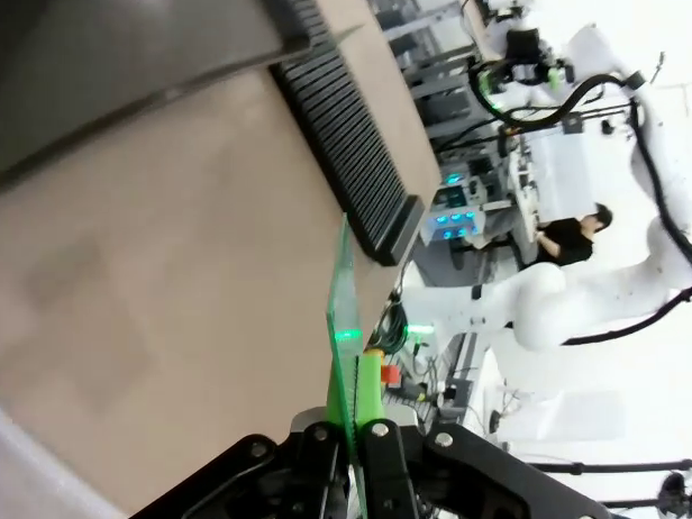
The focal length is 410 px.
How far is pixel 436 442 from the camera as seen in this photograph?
0.320 ft

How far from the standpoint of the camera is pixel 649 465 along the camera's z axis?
0.733 m

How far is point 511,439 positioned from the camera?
1.076m

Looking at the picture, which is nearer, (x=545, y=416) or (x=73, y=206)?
(x=73, y=206)

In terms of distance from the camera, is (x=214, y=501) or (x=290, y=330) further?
(x=290, y=330)

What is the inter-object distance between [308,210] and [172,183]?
207mm

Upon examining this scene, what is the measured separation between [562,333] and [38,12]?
3.199ft

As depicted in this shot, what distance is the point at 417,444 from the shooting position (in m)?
0.104

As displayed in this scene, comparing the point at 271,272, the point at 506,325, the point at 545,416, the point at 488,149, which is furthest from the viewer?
the point at 488,149

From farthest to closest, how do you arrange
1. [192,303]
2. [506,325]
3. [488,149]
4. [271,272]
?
[488,149] → [506,325] → [271,272] → [192,303]

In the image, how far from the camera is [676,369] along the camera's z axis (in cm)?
266.9

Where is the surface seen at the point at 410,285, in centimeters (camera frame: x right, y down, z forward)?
(16.2, 6.6, 101.2)

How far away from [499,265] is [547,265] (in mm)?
3015

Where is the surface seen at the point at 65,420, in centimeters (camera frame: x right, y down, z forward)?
(-22.3, 12.7, 25.2)

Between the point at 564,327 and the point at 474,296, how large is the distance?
22.0 centimetres

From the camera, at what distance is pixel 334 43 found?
599mm

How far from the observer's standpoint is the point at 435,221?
2919mm

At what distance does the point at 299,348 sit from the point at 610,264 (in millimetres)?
4126

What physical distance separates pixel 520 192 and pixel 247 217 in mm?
2451

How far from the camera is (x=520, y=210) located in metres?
2.576

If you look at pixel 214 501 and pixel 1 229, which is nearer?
pixel 214 501

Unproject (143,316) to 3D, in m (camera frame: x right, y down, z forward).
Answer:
(-0.180, 0.050, 0.329)

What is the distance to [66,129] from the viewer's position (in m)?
0.272
